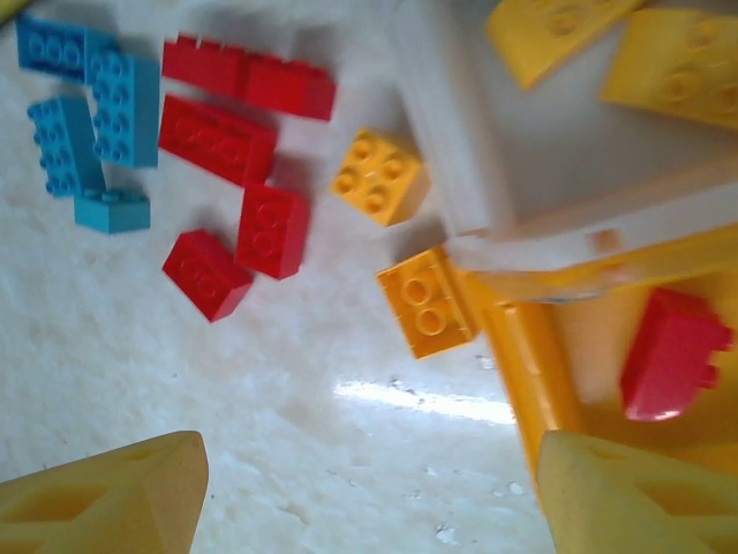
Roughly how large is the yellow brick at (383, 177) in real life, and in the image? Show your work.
Physical size: about 3.2 cm
Opposite edges: (363, 212), (401, 147)
Apparent size = sqrt((401 - 363)^2 + (212 - 147)^2) = 75 px
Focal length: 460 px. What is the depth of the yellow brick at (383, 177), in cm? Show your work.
Distance = focal length * physical size / apparent size = 460 * 3.2 / 75 = 19.6 cm
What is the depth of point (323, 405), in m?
0.284
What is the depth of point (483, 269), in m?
0.174
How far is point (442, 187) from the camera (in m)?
0.187
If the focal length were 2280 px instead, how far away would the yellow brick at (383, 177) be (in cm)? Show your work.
Distance = focal length * physical size / apparent size = 2280 * 3.2 / 75 = 97.3 cm
